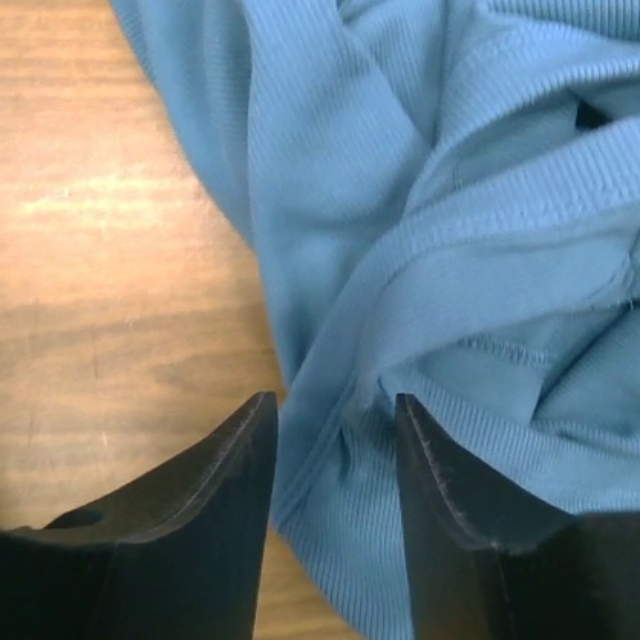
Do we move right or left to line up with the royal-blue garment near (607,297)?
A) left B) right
B)
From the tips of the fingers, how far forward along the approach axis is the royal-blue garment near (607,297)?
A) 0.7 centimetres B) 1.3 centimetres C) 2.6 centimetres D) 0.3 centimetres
C)
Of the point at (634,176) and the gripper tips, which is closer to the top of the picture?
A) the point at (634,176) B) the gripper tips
A)
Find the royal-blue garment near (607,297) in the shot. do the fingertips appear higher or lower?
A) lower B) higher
A)
